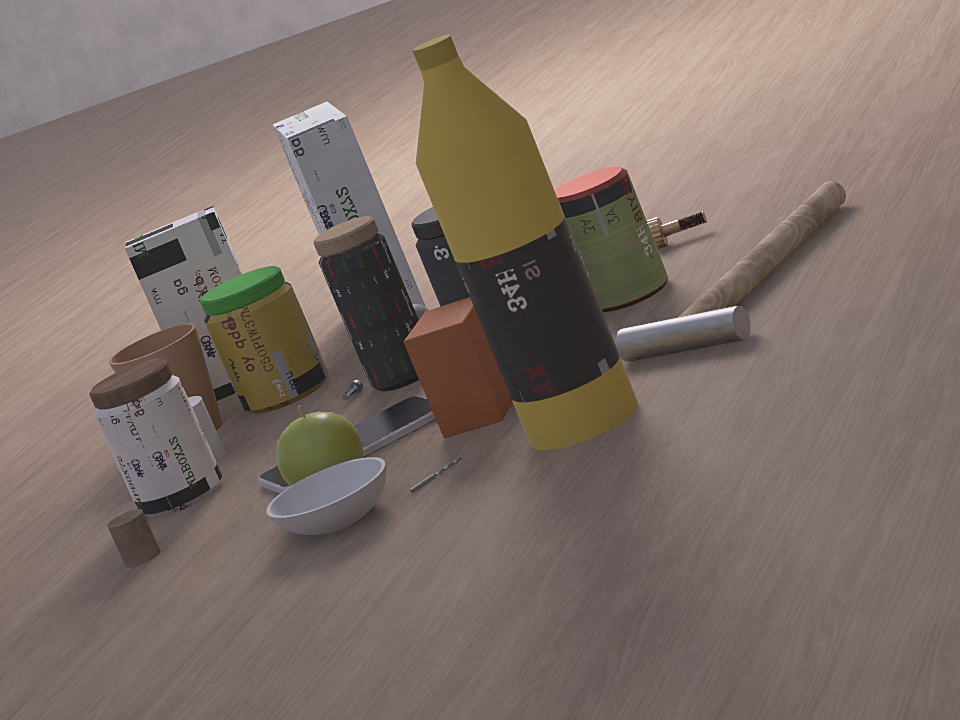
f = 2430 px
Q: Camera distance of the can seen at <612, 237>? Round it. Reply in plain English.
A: 2.1 metres, roughly.
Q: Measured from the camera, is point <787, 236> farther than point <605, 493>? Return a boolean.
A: true
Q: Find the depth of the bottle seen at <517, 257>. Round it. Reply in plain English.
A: Close to 1.8 metres.
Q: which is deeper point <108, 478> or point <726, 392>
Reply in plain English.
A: It's point <108, 478>.
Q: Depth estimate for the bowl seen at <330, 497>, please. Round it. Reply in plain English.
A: Looks like 1.9 metres.
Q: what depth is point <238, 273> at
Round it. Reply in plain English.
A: Somewhere near 2.3 metres.
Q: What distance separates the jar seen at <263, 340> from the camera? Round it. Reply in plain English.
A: Estimated at 2.2 metres.
